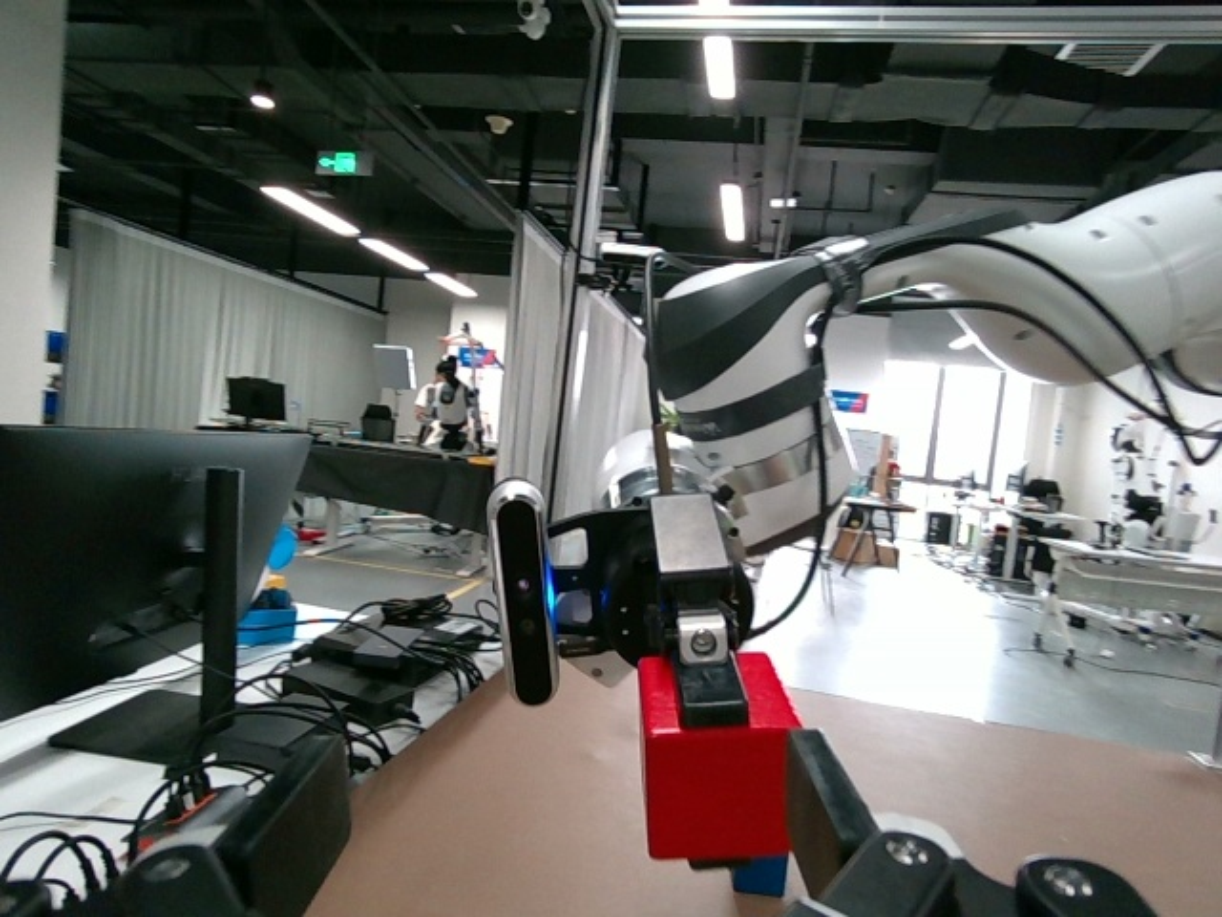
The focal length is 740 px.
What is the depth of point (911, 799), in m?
0.989
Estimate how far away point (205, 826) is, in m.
0.700
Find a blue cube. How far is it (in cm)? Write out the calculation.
Pixel: (762, 877)
Opposite edges: (732, 876), (787, 876)
Apparent span = 787 − 732 = 55 px
Physical span ≈ 5.5 cm
Depth = focal length × physical span ÷ apparent span = 740 × 5.5 ÷ 55 = 74.0 cm
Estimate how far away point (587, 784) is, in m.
0.928
